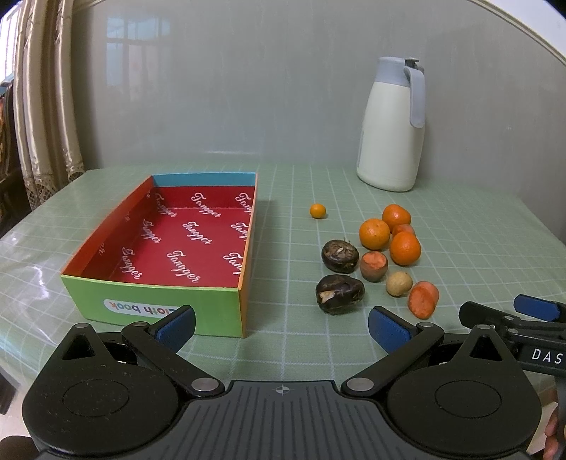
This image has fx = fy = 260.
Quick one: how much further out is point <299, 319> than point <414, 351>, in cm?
By about 15.8 centimeters.
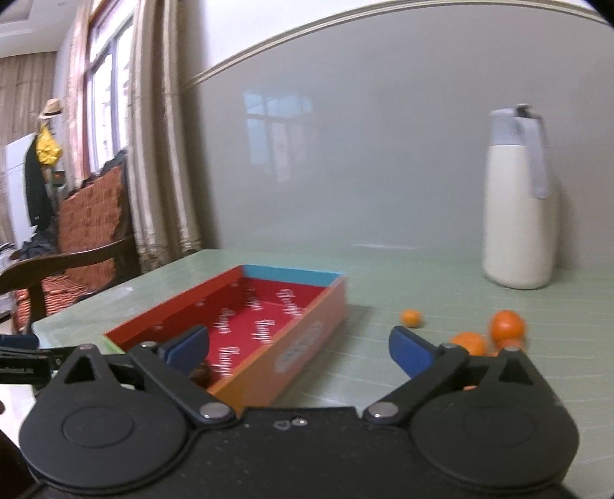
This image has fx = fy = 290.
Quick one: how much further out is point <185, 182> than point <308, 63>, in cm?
By about 24.4 centimeters.
